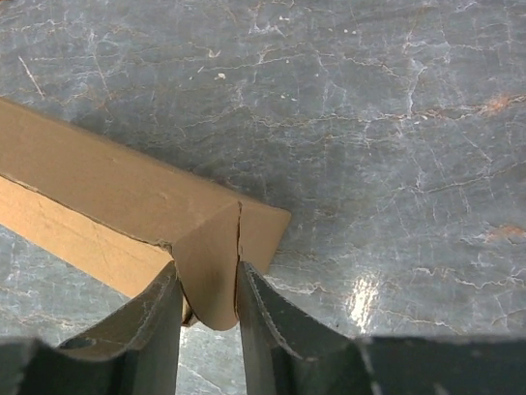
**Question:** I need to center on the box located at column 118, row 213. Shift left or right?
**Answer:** left

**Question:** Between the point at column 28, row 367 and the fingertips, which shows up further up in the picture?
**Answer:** the fingertips

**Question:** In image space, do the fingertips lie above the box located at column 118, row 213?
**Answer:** no

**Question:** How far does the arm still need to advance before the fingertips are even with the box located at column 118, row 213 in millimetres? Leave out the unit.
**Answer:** 23

